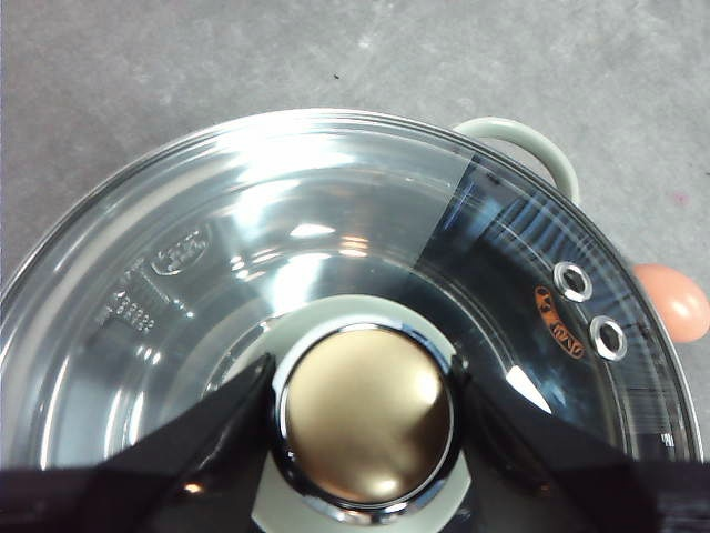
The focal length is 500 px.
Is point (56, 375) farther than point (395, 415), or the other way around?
point (56, 375)

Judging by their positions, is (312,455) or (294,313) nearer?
(312,455)

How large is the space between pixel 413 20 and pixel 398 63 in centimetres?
4.6

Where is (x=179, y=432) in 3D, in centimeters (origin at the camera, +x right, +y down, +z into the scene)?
(-3.6, 3.2, 9.8)

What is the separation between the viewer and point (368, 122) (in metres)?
0.21

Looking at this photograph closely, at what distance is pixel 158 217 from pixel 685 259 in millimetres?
351

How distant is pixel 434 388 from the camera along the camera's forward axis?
118 millimetres

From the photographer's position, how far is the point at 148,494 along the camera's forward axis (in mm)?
83

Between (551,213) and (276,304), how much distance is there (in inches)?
5.10

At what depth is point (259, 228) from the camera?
220 mm

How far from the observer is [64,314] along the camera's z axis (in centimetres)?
18.0

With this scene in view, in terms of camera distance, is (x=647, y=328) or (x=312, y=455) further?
(x=647, y=328)

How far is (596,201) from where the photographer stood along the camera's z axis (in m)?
0.37

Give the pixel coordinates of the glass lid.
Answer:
(334, 268)

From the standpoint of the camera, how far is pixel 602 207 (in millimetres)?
368

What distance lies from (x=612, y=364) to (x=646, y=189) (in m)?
0.24

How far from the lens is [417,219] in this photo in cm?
23.0

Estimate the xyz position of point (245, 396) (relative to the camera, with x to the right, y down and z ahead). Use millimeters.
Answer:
(-26, 28, 111)
